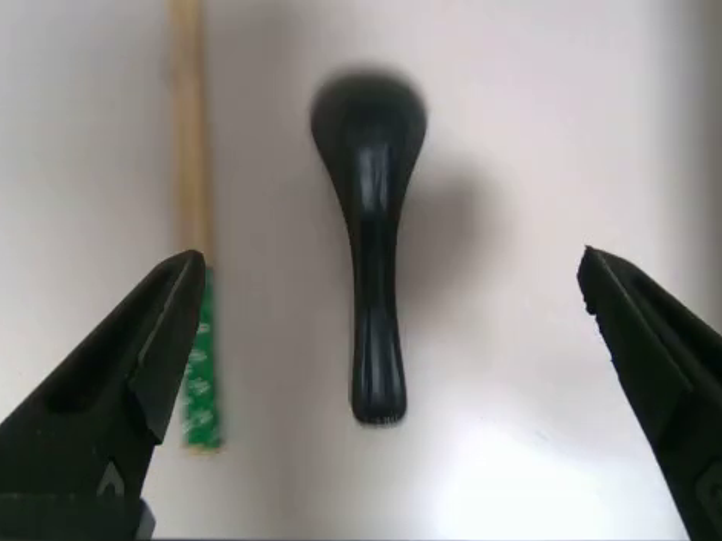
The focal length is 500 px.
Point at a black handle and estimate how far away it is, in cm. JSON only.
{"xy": [368, 114], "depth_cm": 19.1}
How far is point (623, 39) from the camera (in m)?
0.218
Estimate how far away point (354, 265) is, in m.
0.194
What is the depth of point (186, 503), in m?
0.205
